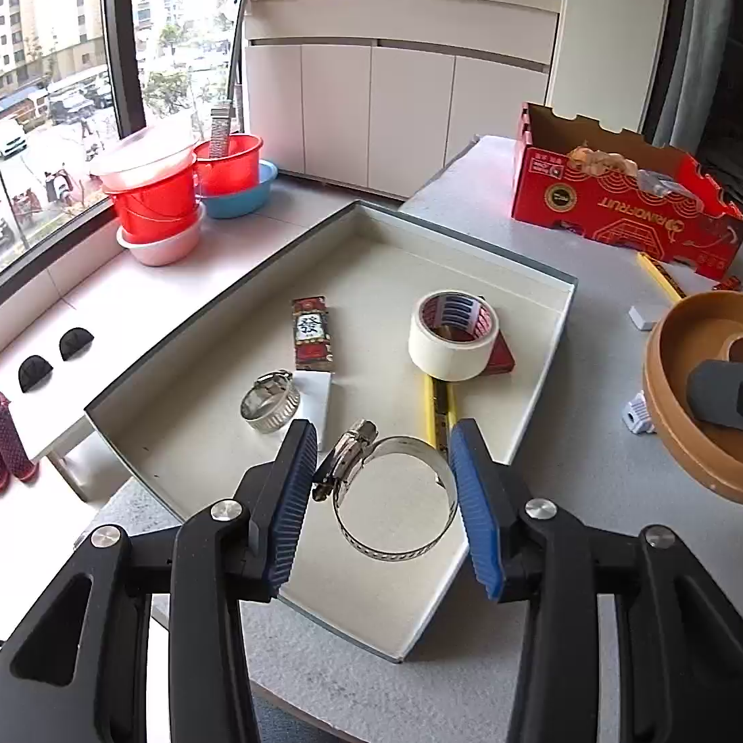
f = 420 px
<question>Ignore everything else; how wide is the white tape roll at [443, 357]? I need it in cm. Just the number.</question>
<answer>4.8</answer>
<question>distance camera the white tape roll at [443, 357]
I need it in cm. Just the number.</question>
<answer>23.5</answer>
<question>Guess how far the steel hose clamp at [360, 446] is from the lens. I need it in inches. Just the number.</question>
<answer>4.9</answer>
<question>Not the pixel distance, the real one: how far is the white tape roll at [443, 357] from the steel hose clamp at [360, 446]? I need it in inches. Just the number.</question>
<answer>4.7</answer>
